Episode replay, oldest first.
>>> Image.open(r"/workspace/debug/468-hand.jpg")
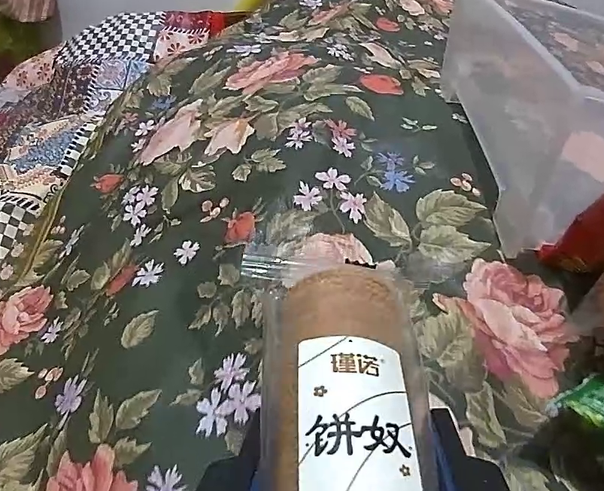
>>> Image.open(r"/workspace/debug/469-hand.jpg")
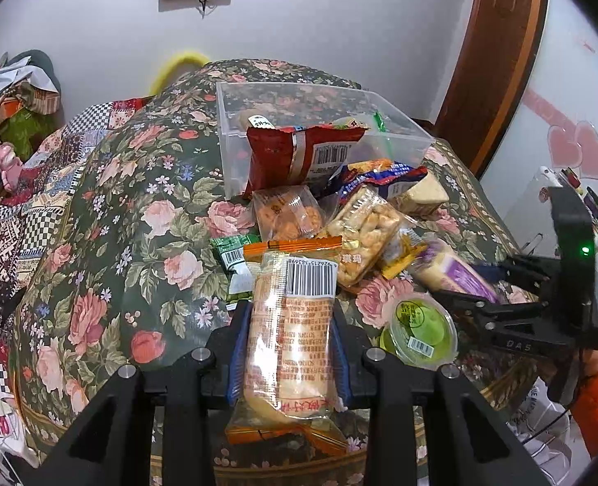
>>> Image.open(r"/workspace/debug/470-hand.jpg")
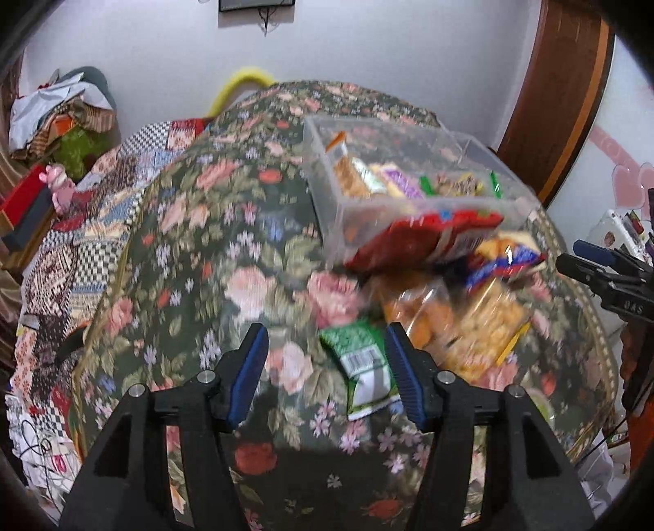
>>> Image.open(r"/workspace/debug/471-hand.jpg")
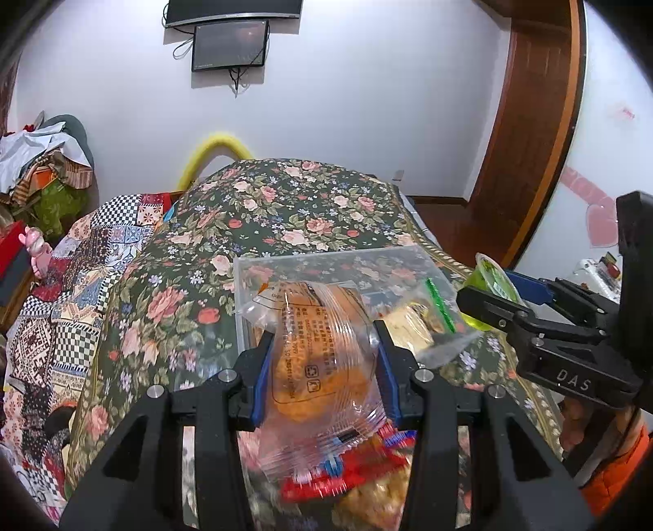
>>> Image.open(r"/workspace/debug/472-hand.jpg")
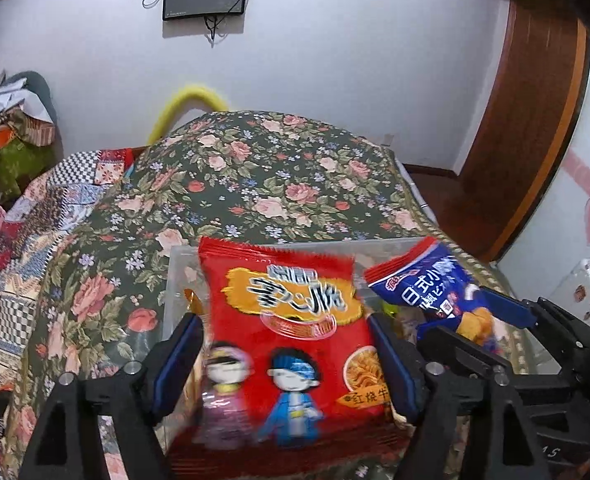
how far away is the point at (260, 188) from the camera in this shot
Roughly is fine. About 444 mm
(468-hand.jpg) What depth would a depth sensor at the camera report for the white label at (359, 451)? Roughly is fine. About 83 mm
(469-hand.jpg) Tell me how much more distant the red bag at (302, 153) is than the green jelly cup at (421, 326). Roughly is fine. About 36 mm
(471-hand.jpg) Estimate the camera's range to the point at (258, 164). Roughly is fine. About 671 mm
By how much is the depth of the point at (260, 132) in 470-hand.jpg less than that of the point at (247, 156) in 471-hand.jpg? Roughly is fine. 933 mm
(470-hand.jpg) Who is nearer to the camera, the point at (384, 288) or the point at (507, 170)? The point at (384, 288)
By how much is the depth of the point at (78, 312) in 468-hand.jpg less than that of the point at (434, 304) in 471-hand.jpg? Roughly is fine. 86 mm
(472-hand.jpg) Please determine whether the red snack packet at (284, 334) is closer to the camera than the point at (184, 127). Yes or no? Yes
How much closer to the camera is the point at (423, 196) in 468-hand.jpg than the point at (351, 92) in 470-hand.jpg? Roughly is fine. 423 mm
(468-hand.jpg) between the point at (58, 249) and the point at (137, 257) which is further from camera The point at (58, 249)
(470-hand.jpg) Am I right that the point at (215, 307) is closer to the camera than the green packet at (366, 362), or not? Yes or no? No
